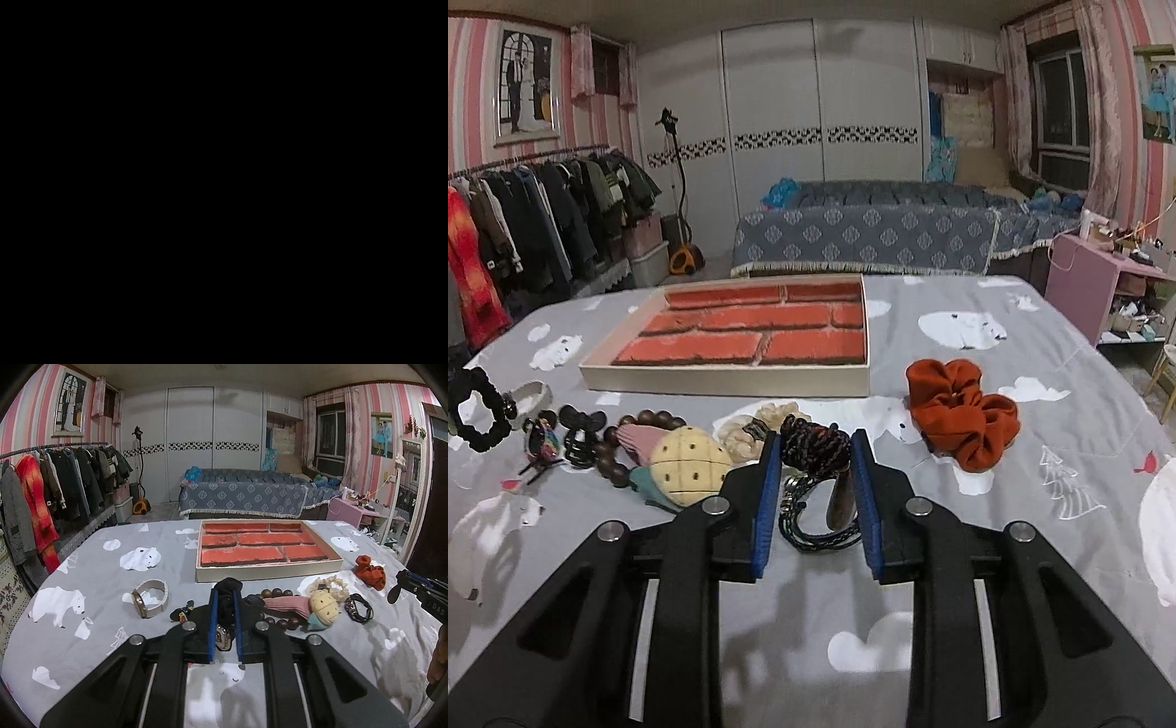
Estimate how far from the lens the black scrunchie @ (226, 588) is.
0.125 m.
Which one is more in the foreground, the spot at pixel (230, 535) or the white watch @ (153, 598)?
The white watch @ (153, 598).
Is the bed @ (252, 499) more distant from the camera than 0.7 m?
Yes.
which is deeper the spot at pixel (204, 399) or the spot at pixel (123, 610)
The spot at pixel (204, 399).
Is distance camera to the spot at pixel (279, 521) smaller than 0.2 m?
No.
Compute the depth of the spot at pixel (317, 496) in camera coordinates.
1.690 m.
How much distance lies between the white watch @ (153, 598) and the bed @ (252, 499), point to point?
1.494 m.
